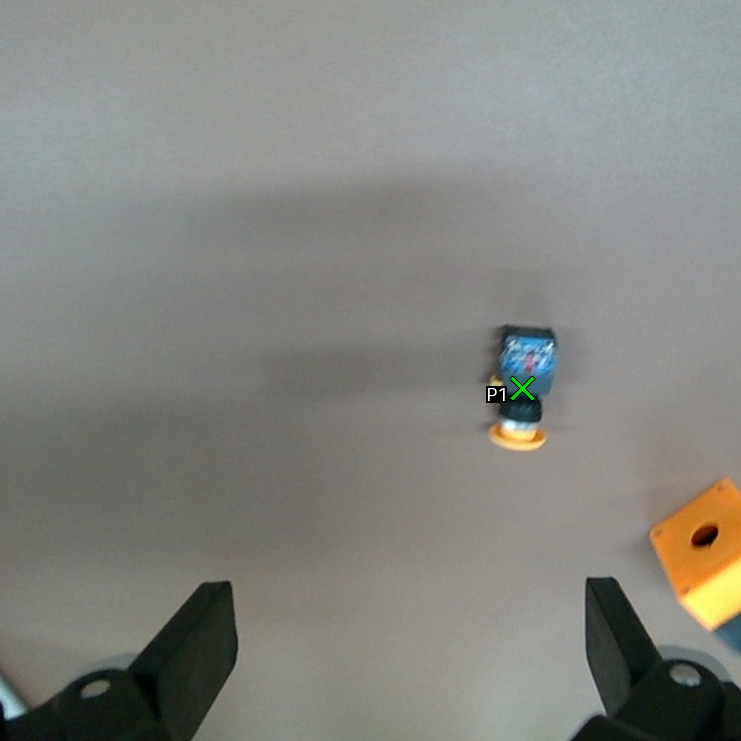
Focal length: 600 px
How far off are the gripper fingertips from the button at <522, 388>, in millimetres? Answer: 236
